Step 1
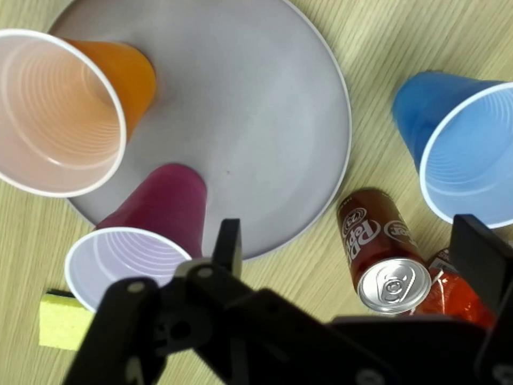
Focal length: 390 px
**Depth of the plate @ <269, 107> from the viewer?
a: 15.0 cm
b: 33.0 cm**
b

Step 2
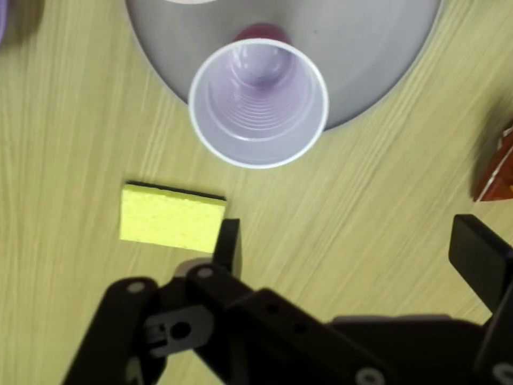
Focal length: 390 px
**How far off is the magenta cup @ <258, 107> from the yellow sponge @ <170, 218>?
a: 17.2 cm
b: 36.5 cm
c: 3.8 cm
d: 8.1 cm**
a

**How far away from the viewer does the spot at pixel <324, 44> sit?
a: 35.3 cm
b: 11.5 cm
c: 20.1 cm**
a

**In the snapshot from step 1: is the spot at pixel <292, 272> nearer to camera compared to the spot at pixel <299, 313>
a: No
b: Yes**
a

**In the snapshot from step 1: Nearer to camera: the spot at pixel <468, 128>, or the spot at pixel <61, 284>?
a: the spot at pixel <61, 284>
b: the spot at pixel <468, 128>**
b

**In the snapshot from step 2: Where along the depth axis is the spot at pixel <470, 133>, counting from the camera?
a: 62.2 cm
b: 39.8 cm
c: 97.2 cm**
b

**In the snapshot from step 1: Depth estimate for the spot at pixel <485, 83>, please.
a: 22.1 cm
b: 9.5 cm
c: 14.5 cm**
a

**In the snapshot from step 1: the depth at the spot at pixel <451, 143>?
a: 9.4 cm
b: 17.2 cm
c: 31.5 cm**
c

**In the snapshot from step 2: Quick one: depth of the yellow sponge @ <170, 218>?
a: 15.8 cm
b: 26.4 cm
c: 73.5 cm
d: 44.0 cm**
d

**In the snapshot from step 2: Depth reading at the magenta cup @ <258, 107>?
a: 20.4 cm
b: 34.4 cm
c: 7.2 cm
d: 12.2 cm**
b

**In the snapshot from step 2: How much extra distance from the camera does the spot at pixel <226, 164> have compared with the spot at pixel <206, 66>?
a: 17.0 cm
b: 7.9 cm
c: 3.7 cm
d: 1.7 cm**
a

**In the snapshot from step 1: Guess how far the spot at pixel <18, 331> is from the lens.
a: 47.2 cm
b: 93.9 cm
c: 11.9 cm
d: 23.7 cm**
a

